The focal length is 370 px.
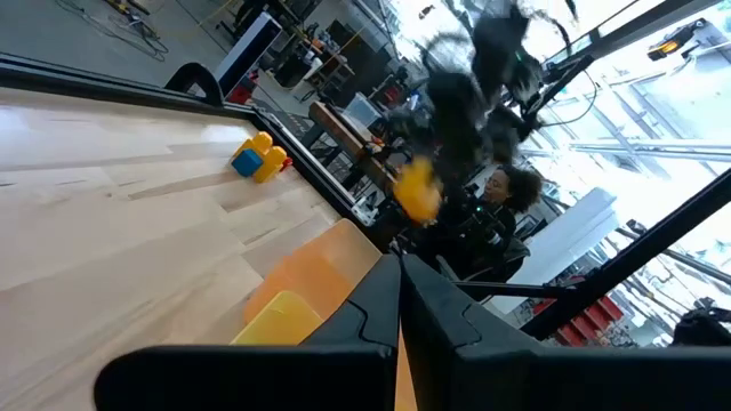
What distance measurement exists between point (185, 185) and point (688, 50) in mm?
3868

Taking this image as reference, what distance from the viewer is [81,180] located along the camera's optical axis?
309 millimetres

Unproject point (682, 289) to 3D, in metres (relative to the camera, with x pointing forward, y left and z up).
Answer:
(3.834, -3.295, -0.843)

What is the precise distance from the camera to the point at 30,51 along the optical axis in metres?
1.956

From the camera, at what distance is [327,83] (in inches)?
184.65

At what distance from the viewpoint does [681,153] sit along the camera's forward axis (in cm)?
365.7

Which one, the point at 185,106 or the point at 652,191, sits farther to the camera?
the point at 652,191

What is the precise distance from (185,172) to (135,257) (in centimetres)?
16.9

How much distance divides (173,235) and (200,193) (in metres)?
0.097

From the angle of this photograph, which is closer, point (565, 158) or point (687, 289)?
point (687, 289)

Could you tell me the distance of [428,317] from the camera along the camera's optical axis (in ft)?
0.240

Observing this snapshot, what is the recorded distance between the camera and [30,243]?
9.42 inches

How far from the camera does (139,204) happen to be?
0.341 meters

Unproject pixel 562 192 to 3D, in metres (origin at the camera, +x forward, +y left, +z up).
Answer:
(4.799, -2.537, 0.215)

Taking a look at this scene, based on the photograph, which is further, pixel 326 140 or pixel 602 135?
pixel 602 135

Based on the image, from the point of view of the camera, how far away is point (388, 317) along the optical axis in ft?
0.222

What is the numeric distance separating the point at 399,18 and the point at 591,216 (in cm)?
327.7
